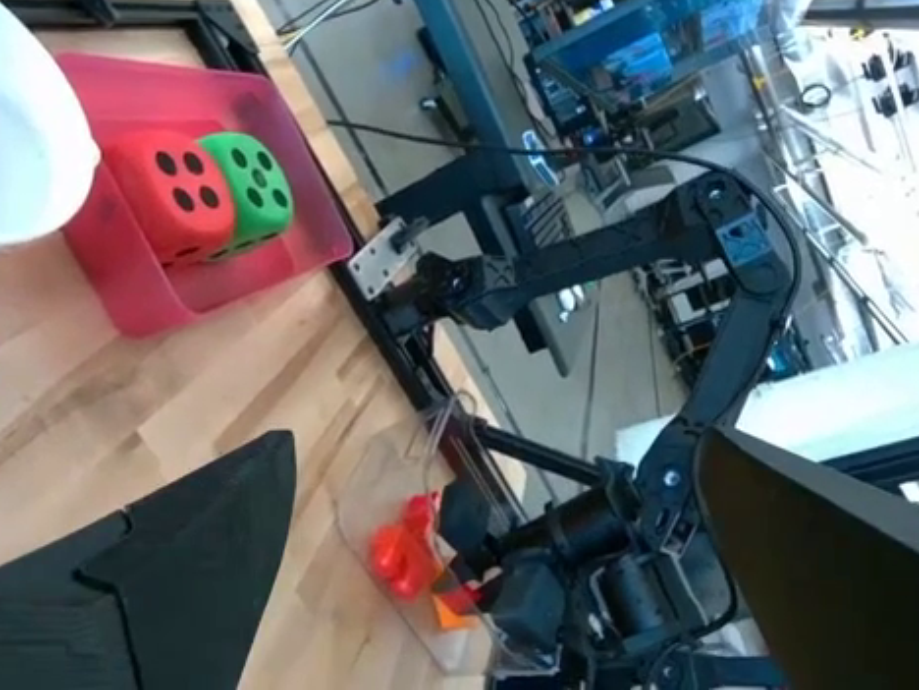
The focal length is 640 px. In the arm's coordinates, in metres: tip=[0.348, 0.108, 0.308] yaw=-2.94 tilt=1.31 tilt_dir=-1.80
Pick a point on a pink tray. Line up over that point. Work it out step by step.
Pink tray: at (136, 278)
Going straight down, the gripper lands: left of the picture
Error right in the picture ≈ 0.038 m
Error up in the picture ≈ 0.243 m
Picture right, in the arm's axes = (cos(yaw), sin(yaw)) = (cos(-2.94), sin(-2.94)) = (-0.980, -0.200)
Picture up, in the arm's axes = (-sin(yaw), cos(yaw)) = (0.200, -0.980)
Move = error right · picture right + error up · picture up = 0.038 · (-0.980, -0.200) + 0.243 · (0.200, -0.980) = (0.011, -0.246) m
Goal = tip + move = (0.348, 0.108) + (0.011, -0.246) = (0.359, -0.138) m
Length of the move = √(0.011² + (-0.246)²) = 0.246 m
Lined up already (within 0.02 m)? 0.246 ≥ 0.02, so no
